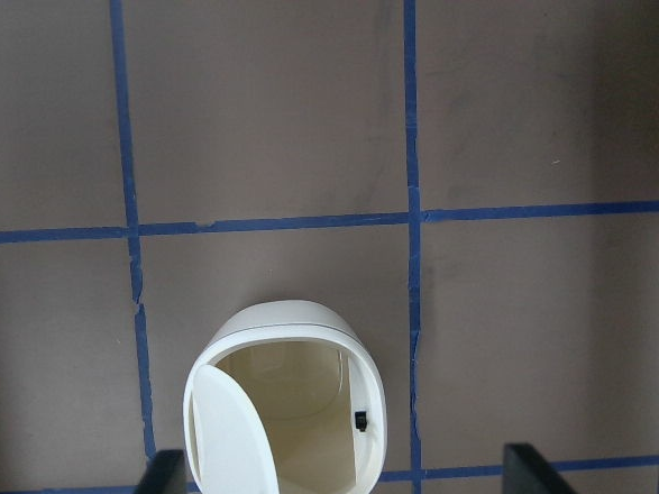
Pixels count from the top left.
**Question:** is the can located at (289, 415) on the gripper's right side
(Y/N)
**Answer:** N.

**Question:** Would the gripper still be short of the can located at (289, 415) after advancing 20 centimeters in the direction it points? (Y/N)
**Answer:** Y.

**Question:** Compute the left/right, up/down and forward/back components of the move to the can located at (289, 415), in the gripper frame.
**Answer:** 2.5 centimeters left / 10.0 centimeters down / 29.6 centimeters forward.

